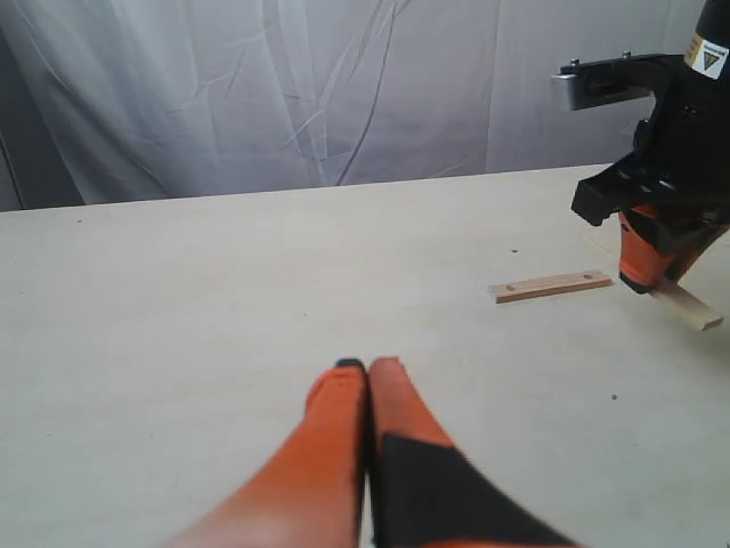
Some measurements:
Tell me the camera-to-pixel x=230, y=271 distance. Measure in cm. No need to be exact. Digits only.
53
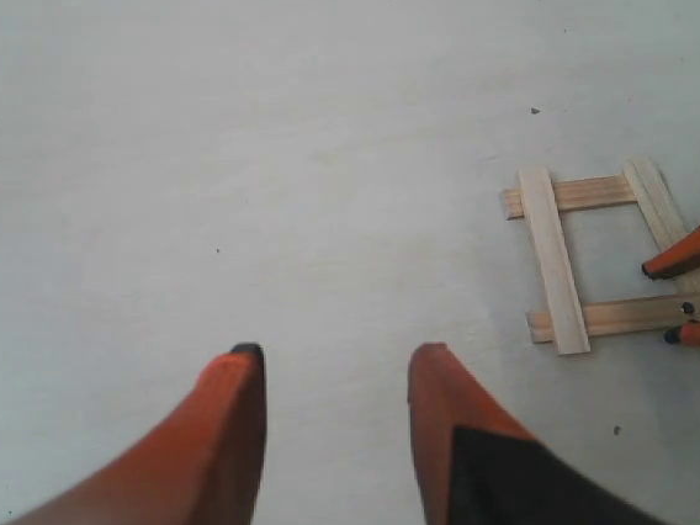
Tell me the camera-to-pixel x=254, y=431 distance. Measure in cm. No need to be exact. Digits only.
11
